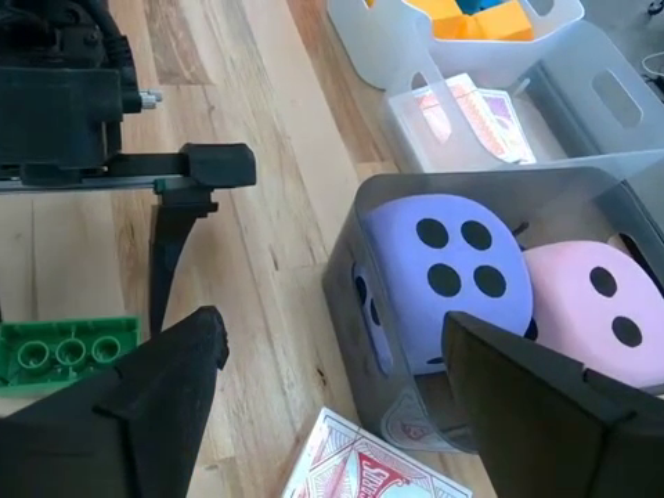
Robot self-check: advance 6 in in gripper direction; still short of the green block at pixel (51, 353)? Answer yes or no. no
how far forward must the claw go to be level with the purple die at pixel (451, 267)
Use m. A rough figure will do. about 0.10 m
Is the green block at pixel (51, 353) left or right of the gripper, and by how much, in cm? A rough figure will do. 12 cm left
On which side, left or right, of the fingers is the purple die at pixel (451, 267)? right
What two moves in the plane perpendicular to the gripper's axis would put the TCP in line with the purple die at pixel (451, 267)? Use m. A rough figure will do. 0.07 m right, 0.03 m down
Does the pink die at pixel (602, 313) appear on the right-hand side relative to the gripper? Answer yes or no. yes
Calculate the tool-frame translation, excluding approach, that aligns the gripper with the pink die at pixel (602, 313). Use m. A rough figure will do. 0.15 m right, 0.05 m down
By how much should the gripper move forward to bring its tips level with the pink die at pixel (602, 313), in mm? about 106 mm
